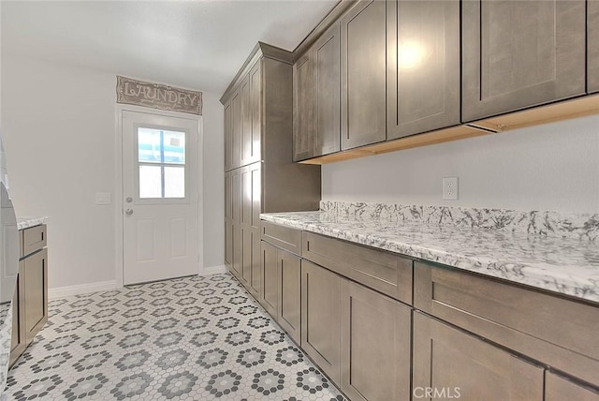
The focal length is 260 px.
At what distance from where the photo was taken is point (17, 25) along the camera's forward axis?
2.10 meters

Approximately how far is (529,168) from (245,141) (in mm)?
2277

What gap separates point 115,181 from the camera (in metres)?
2.99

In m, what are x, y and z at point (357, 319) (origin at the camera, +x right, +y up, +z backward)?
(0.27, -0.55, -1.20)

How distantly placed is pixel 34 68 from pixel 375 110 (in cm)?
345

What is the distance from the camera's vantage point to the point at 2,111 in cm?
252

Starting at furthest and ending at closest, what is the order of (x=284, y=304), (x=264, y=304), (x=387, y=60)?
(x=264, y=304), (x=284, y=304), (x=387, y=60)

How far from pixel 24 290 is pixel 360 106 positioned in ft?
8.21

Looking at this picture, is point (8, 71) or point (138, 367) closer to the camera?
point (138, 367)

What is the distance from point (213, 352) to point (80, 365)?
81 cm

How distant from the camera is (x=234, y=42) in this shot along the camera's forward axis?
231 cm

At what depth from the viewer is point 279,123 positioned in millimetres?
2334

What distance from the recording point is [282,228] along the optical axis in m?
1.90

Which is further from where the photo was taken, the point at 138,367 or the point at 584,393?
the point at 138,367

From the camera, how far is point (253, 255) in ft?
8.20

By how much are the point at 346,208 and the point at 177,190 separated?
90.5 inches

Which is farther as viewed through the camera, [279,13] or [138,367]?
[279,13]

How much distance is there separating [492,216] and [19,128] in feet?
13.4

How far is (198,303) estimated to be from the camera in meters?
2.58

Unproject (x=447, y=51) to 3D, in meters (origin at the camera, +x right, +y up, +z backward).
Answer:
(0.66, 0.66, -1.14)

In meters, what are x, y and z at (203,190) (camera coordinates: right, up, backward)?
(-1.29, 0.13, -3.47)

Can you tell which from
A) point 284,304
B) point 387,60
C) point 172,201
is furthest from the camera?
point 172,201

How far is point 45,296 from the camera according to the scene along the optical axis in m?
2.04
